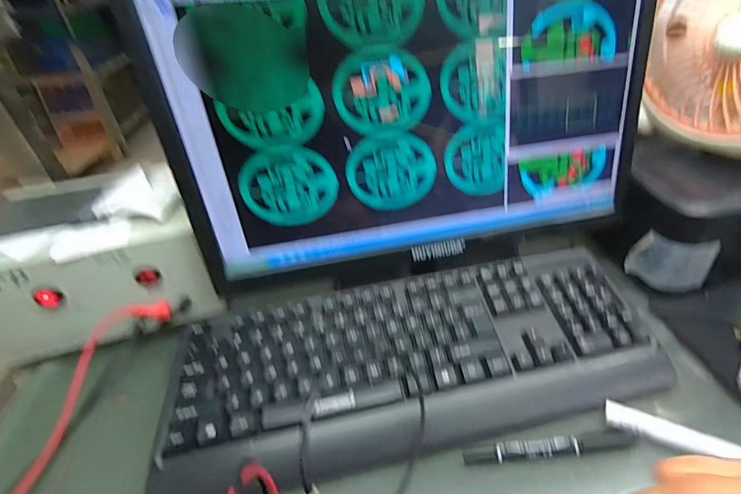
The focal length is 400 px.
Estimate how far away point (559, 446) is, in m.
0.310
